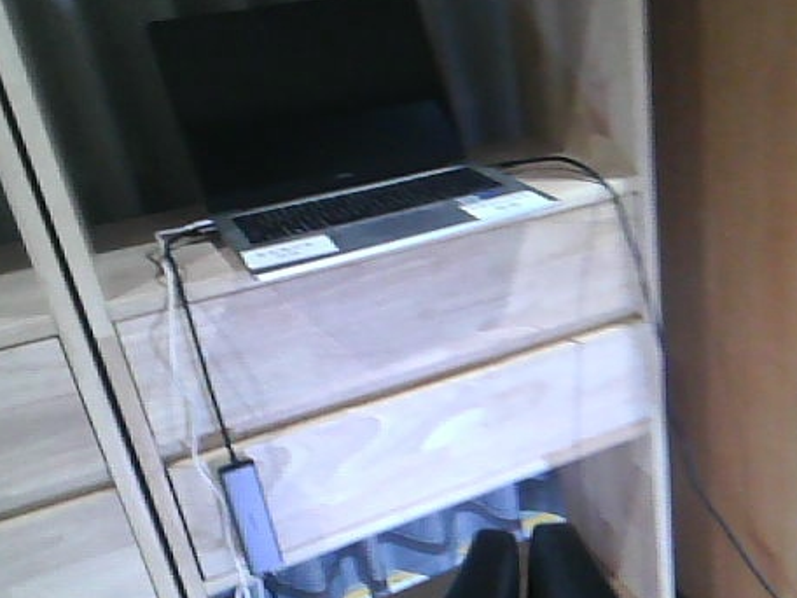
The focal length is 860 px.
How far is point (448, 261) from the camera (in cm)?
90.6
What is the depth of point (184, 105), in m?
0.953
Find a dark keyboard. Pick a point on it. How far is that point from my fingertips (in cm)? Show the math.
Where the fingertips would meet: pixel (526, 590), depth ~ 12.0 cm
Dark keyboard: pixel (270, 224), depth ~ 88.0 cm
Forward = object depth - fingertip depth = 88.0 - 12.0 = 76.0 cm
Right of the fingertips ~ -25.8 cm
Down from the fingertips ~ -18.1 cm
Distance = sqrt(forward**2 + right**2 + down**2) = sqrt(76.0**2 + (-25.8)**2 + (-18.1)**2) = 82.3 cm
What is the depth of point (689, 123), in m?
1.060
